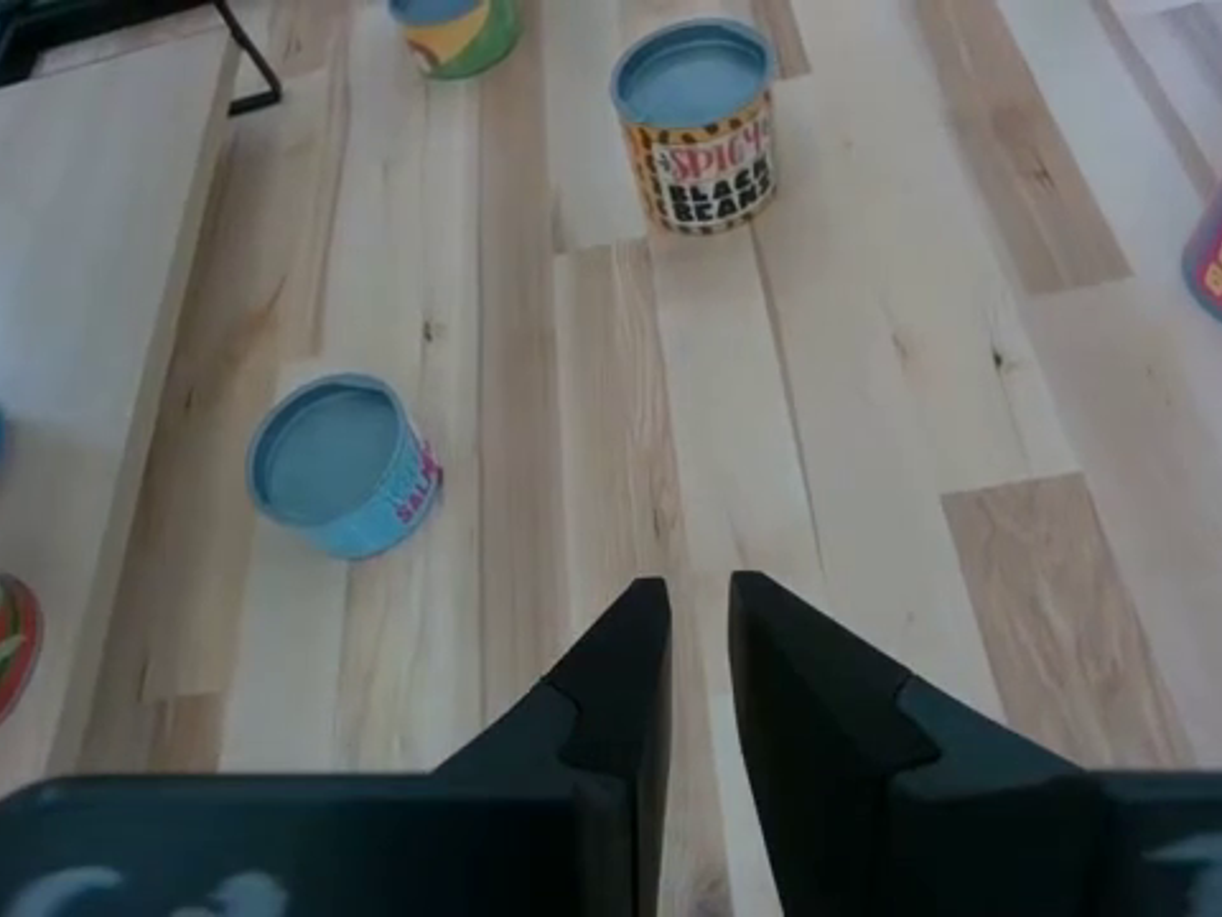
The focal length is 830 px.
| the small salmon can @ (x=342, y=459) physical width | 2.4 inches. |
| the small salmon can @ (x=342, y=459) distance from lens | 12.4 inches. |
